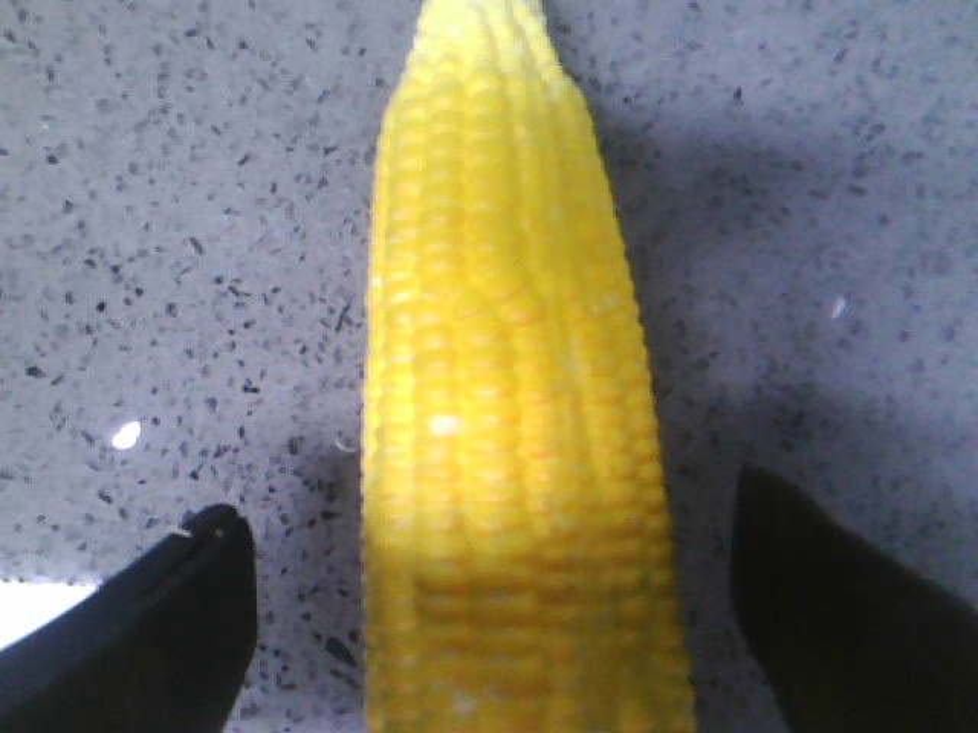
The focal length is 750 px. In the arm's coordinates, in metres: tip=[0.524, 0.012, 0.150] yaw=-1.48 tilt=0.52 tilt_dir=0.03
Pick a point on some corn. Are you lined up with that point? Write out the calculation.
Corn: pixel (521, 579)
Going straight down, the gripper lands at: (503, 555)
Offset right in the picture ≈ 0.002 m
Offset up in the picture ≈ -0.001 m
Picture right, in the arm's axes = (cos(yaw), sin(yaw)) = (cos(-1.48), sin(-1.48)) = (0.091, -0.996)
Picture up, in the arm's axes = (-sin(yaw), cos(yaw)) = (0.996, 0.091)
Move = offset right × picture right + offset up × picture up = 0.002 × (0.091, -0.996) + (-0.001) × (0.996, 0.091) = (-0.001, -0.002) m
Target = tip + move = (0.524, 0.012) + (-0.001, -0.002) = (0.523, 0.010) m
Length of the move = √((-0.001)² + (-0.002)²) = 0.002 m
Lined up (within 0.02 m)? 0.002 < 0.02, so yes
